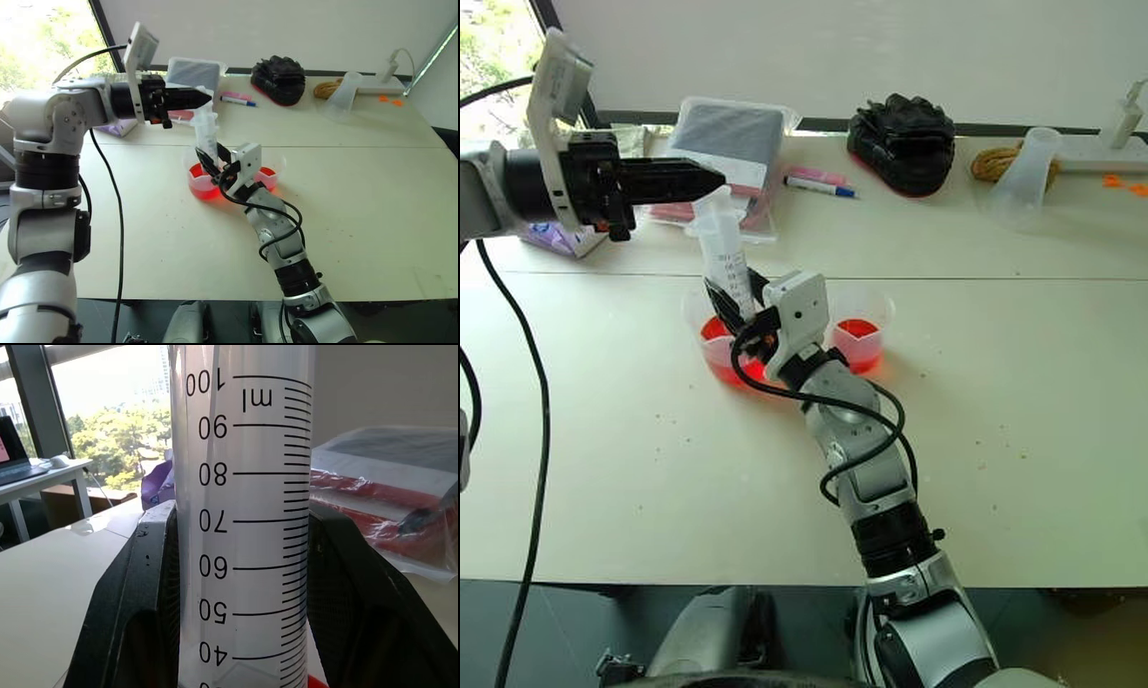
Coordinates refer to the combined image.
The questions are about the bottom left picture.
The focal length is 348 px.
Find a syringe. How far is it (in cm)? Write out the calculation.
Location: (245, 509)
Edge pixels: (177, 498), (308, 496)
Span in pixels = √((308 − 177)² + (498 − 496)²) = 131 px
Physical span ≈ 2.9 cm
Depth = focal length × physical span / span in pixels = 348 × 2.9 / 131 = 7.7 cm
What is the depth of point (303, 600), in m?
0.077
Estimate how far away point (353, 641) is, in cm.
6.3
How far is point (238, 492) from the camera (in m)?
0.070
